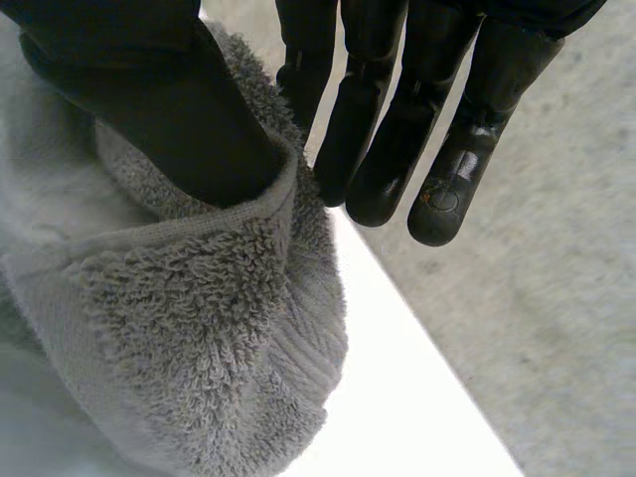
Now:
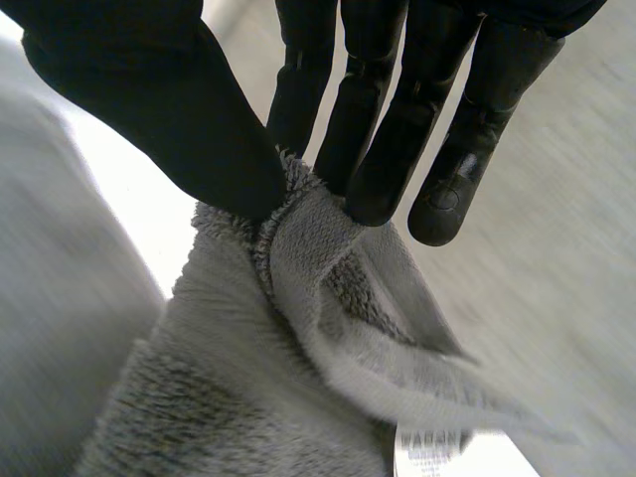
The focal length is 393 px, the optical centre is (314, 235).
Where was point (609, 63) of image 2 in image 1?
[584, 58]
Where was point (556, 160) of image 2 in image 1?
[529, 142]
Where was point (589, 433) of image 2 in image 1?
[525, 378]
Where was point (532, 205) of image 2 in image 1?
[502, 181]
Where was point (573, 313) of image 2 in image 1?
[526, 278]
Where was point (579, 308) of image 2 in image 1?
[531, 274]
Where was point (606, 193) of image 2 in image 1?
[566, 176]
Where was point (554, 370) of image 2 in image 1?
[503, 325]
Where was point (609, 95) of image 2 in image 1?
[580, 89]
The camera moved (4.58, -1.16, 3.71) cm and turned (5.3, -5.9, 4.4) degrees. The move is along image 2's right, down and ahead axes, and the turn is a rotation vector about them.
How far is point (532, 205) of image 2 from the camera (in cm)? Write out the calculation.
Same point in image 1: (502, 181)
Lens distortion: small
Corrected for the turn = (502, 181) rotated by (-5.3, 5.9, -4.4) degrees = (549, 199)
Disparity in x = 549 − 532 = 17 px
Pixels from centre = 549 − 314 = 235 px
Depth = (focal length × move right − pixels from centre × move ahead) ÷ disparity = (393 × 4.58 − 235 × 3.71) ÷ 17 = (1799.94 − 871.85) ÷ 17 = 928.09 ÷ 17 = 54.6 cm
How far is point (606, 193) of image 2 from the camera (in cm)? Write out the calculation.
Same point in image 1: (566, 176)
Lens distortion: small
Corrected for the turn = (566, 176) rotated by (-5.3, 5.9, -4.4) degrees = (619, 188)
Disparity in x = 619 − 606 = 13 px
Pixels from centre = 619 − 314 = 305 px
Depth = (focal length × move right − pixels from centre × move ahead) ÷ disparity = (393 × 4.58 − 305 × 3.71) ÷ 13 = (1799.94 − 1131.55) ÷ 13 = 668.39 ÷ 13 = 51.4 cm
